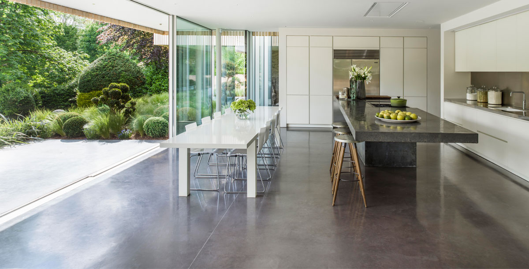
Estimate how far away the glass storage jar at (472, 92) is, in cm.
831.2
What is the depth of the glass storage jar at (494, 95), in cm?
729.7
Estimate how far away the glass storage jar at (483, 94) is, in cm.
773.8
